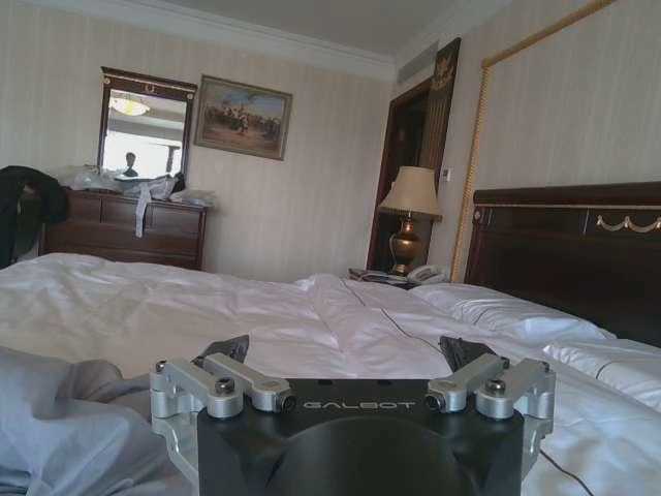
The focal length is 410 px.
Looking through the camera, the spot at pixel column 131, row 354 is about 81.5 centimetres away.
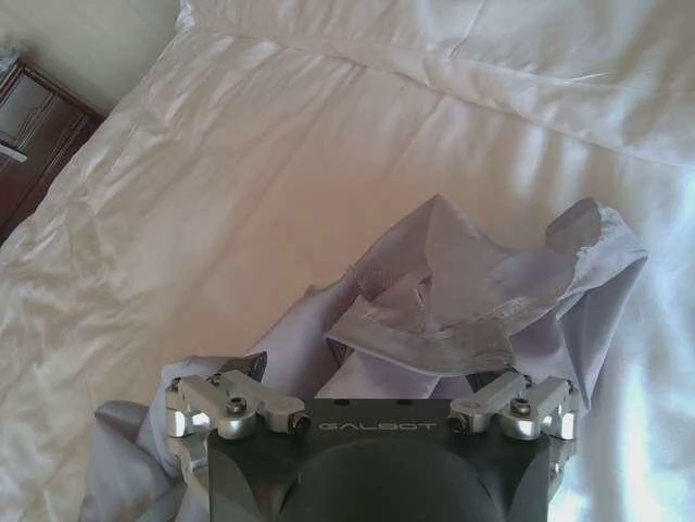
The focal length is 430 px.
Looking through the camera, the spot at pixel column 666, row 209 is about 25.9 centimetres away.
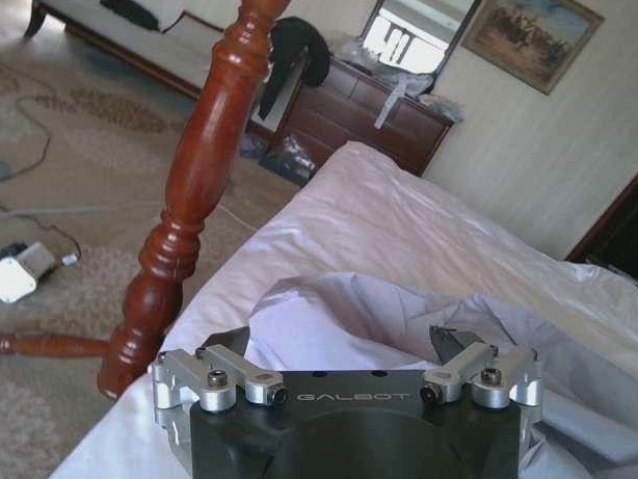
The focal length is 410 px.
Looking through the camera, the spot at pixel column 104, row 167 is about 189.2 centimetres away.
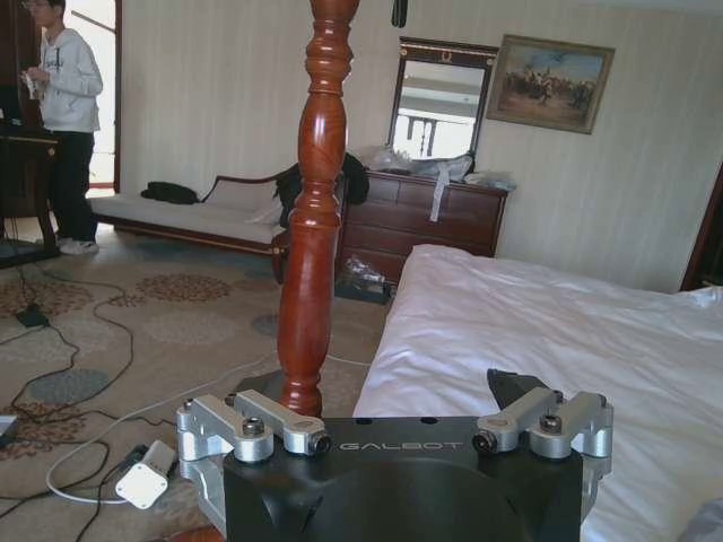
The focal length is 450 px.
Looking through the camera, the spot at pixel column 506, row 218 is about 366.6 centimetres away.
